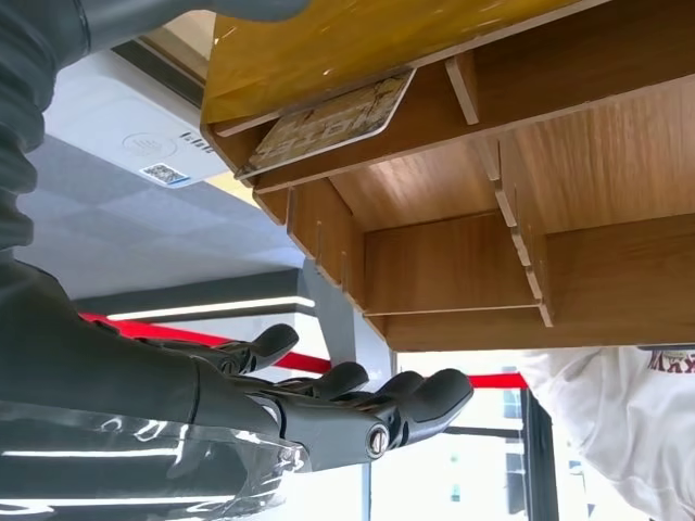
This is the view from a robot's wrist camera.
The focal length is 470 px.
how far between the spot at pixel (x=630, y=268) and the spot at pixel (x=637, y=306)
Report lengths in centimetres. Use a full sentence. A straight line from the spot at pixel (x=630, y=268) to the spot at pixel (x=637, y=306) would be 2 centimetres long.
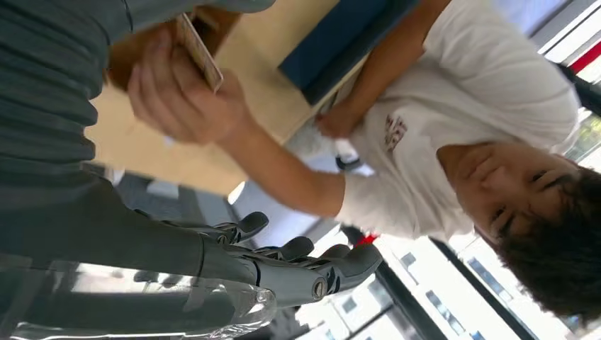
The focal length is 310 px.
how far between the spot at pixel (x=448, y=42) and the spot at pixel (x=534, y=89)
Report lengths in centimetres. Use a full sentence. A straight line from the spot at pixel (x=448, y=42) to the spot at pixel (x=534, y=89) would be 16 centimetres long.
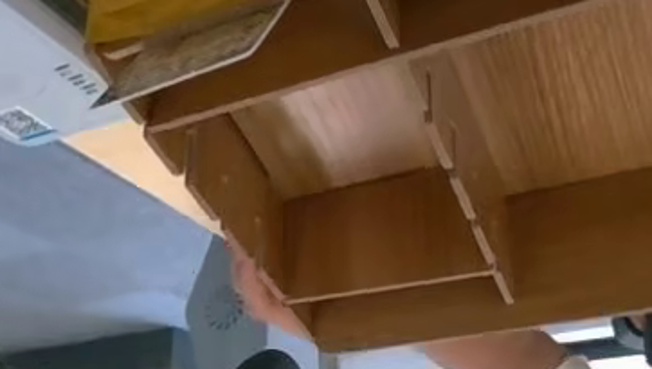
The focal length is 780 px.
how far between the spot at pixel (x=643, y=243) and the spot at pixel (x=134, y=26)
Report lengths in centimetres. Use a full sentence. A straight line from the spot at pixel (x=643, y=243) to the spot at pixel (x=134, y=26) would be 22 centimetres long.
